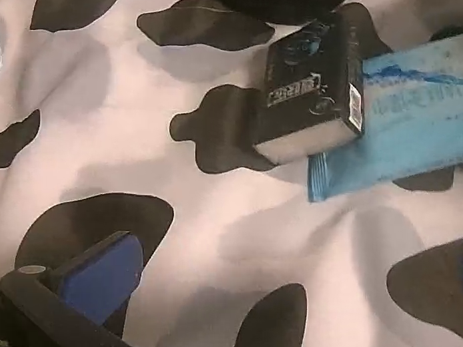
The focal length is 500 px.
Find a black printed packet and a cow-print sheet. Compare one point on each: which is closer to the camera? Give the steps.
Black printed packet: pixel (310, 105), depth ≈ 22.7 cm
Cow-print sheet: pixel (6, 78), depth ≈ 26.6 cm
Depths: 22.7 < 26.6
Closer to the camera: black printed packet
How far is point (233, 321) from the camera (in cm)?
19.2
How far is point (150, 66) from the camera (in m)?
0.277
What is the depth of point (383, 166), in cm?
22.9
